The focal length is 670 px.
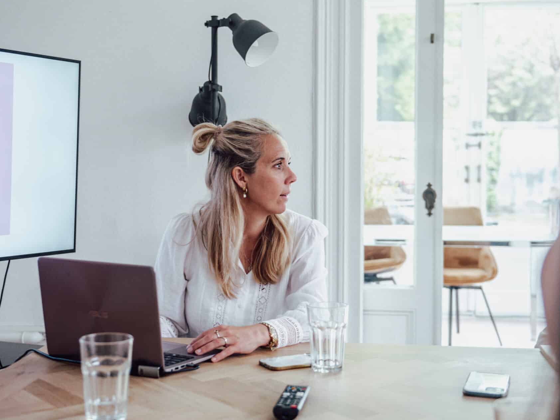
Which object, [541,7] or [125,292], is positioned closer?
[125,292]

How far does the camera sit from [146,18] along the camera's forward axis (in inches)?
107

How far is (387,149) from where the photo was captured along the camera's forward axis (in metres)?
3.05

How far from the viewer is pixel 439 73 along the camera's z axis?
2978mm

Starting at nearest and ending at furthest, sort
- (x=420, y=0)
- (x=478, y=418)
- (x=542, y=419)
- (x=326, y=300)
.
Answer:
(x=542, y=419)
(x=478, y=418)
(x=326, y=300)
(x=420, y=0)

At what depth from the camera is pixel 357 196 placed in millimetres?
2741

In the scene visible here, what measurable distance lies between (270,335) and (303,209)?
1239 mm

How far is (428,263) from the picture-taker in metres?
3.05

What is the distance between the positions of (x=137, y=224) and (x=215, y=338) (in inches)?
54.4

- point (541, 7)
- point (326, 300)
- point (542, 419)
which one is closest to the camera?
point (542, 419)

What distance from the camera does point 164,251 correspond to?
6.58ft

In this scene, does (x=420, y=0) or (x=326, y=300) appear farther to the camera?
(x=420, y=0)

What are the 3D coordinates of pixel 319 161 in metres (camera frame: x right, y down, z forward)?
(0.16, -0.20, 2.70)

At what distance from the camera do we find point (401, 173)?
3.04m

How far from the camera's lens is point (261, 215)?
209 centimetres

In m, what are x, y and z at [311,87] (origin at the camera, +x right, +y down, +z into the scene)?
(0.13, -0.50, 2.69)

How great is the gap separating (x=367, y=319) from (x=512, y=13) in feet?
12.1

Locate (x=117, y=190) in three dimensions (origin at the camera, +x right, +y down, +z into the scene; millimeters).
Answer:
(-682, -81, 2756)

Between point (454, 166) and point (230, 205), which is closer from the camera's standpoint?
point (230, 205)

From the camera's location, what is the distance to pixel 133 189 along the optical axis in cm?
275

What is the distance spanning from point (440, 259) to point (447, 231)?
61.7 inches

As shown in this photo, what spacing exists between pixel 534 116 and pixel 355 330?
3602 millimetres

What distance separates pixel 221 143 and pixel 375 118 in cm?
114
